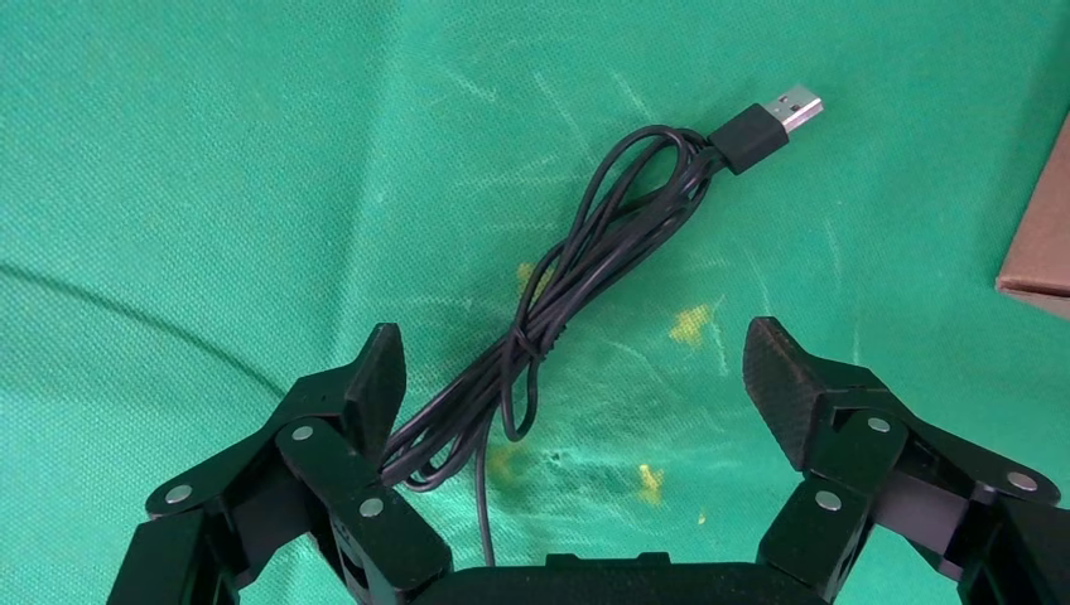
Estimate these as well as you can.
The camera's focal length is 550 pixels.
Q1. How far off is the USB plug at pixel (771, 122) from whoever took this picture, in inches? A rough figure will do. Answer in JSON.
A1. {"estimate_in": 6}

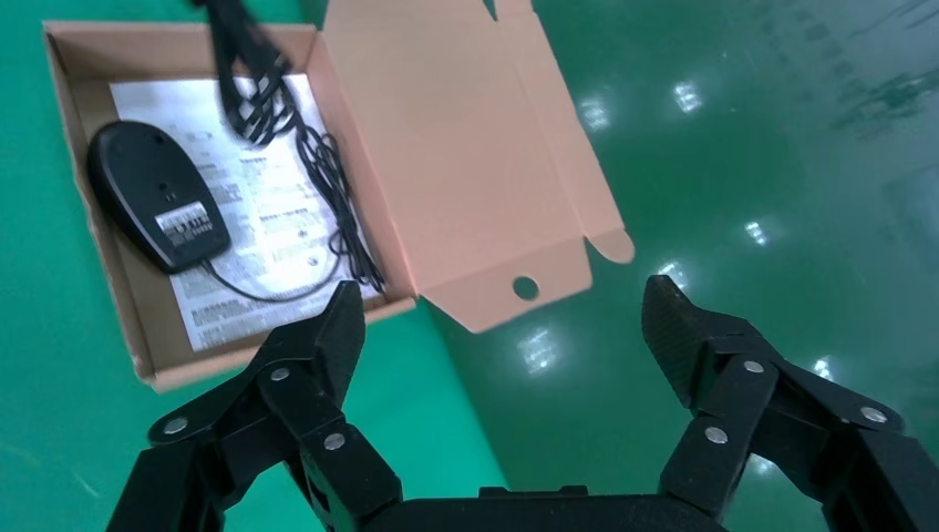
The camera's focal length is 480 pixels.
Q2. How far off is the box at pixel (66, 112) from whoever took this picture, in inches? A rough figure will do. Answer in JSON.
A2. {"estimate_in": 12}

